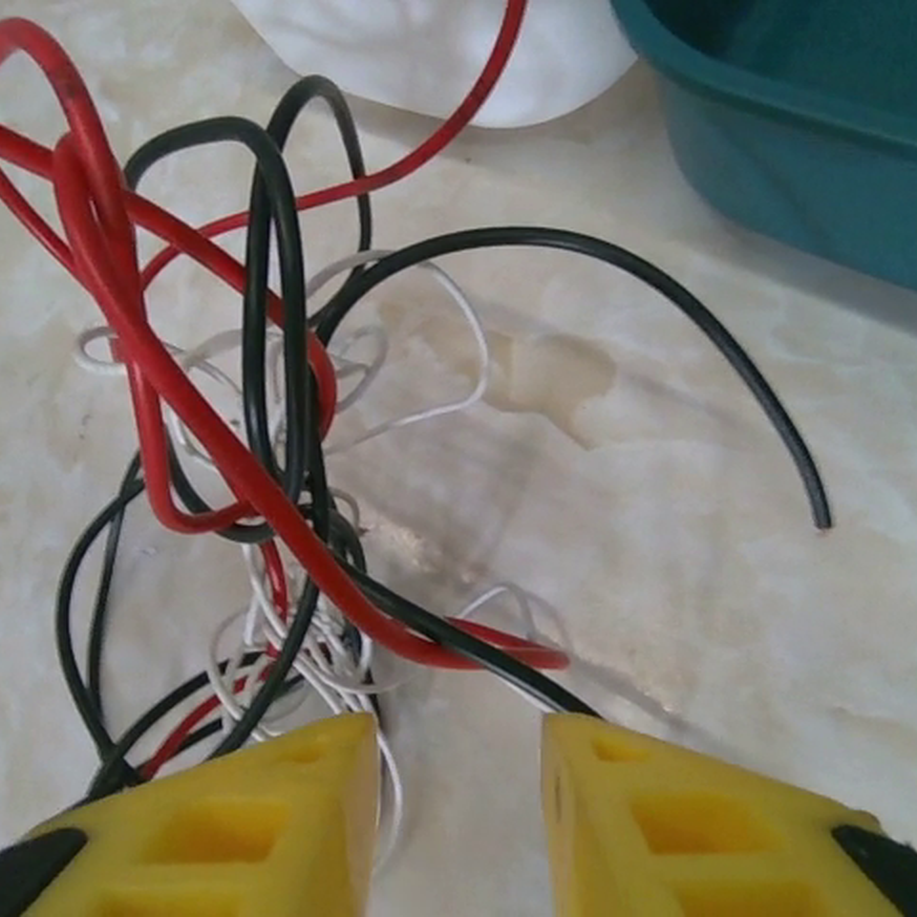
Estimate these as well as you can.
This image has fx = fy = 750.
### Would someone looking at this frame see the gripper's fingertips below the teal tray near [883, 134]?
Yes.

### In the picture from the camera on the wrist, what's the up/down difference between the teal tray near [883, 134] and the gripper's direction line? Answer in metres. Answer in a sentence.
The vertical component of the teal tray's offset from the gripper axis, in the wrist image, is 0.07 m up.

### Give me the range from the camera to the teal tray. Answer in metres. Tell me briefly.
The teal tray sits 0.12 m from the camera.

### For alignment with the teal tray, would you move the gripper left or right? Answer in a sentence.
To center on the teal tray, the arm must translate right.

